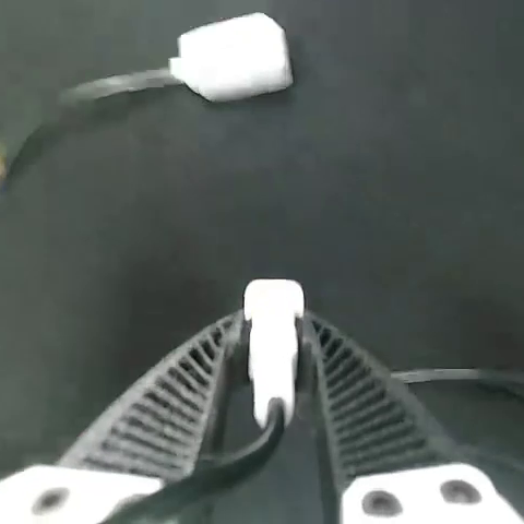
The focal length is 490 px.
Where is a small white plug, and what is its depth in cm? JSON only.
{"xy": [273, 344], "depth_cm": 12.2}
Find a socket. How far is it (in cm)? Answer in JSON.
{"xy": [233, 56], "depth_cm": 25.7}
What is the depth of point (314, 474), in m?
0.228
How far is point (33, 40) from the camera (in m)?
0.297
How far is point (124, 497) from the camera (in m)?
0.072
